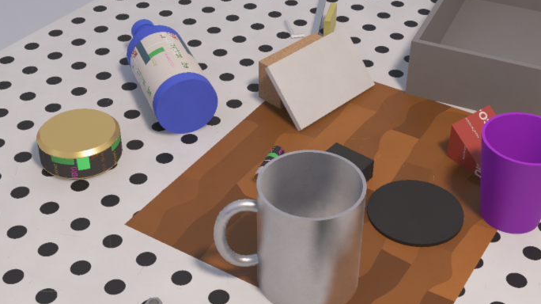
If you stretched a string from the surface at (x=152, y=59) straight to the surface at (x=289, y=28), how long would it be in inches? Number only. 9.6
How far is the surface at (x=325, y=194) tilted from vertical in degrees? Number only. 0
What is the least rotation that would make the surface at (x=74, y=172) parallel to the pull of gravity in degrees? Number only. 0
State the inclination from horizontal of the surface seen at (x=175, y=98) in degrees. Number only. 90
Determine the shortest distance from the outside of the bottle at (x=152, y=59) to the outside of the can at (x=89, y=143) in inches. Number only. 1.6
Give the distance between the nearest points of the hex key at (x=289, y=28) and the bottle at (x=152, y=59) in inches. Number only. 6.2
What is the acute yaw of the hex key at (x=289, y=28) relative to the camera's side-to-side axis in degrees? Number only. 78
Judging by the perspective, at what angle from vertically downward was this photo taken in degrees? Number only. 53
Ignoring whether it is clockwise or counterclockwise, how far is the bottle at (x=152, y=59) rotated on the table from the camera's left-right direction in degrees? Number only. 68
